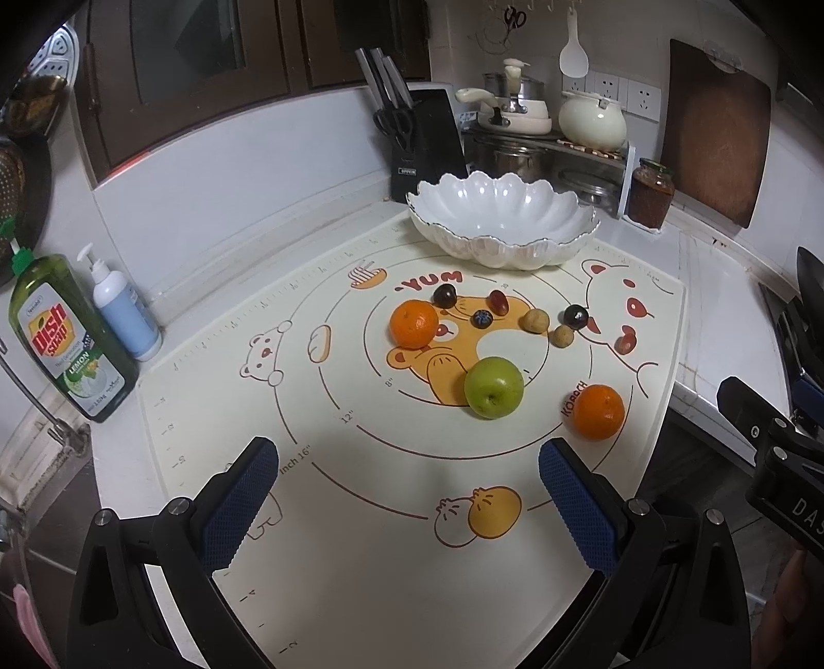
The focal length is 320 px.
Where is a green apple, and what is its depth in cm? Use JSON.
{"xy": [494, 388], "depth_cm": 23.2}
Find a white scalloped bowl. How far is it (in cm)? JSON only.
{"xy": [502, 219], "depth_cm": 49.7}
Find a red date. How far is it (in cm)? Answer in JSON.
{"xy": [626, 341], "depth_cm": 27.9}
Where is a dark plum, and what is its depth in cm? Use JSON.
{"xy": [574, 315], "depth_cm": 30.6}
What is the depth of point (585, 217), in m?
0.40
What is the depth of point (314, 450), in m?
0.25
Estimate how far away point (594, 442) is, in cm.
22.7
